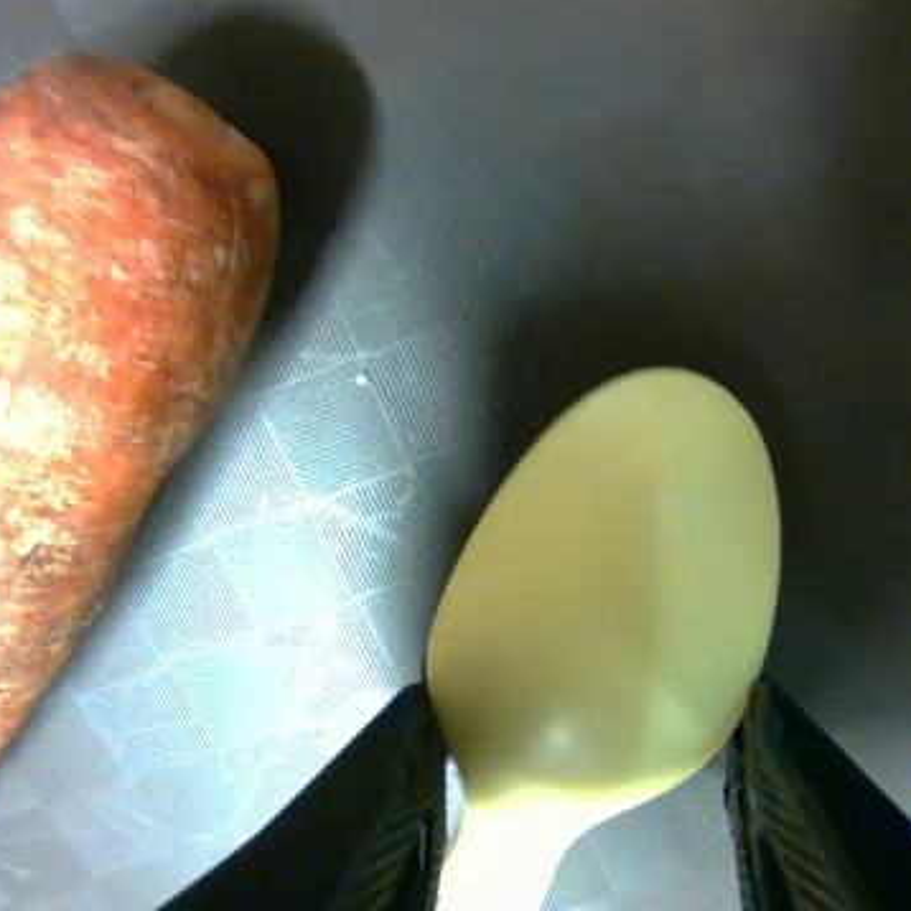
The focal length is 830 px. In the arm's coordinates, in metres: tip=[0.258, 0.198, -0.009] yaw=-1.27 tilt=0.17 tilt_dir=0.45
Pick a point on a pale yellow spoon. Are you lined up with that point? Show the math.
Pale yellow spoon: at (606, 581)
Spot straight below the gripper: (570, 752)
Error right in the image ~ 0.004 m
Error up in the image ~ 0.025 m
Image right, in the arm's axes = (cos(yaw), sin(yaw)) = (cos(-1.27), sin(-1.27)) = (0.296, -0.955)
Image up, in the arm's axes = (-sin(yaw), cos(yaw)) = (0.955, 0.296)
Move = error right * image right + error up * image up = 0.004 * (0.296, -0.955) + 0.025 * (0.955, 0.296) = (0.025, 0.004) m
New position = tip + move = (0.258, 0.198) + (0.025, 0.004) = (0.283, 0.202) m
Distance to move = sqrt(0.025**2 + 0.004**2) = 0.025 m
Lined up (within 0.02 m)? 0.025 >= 0.02, so no
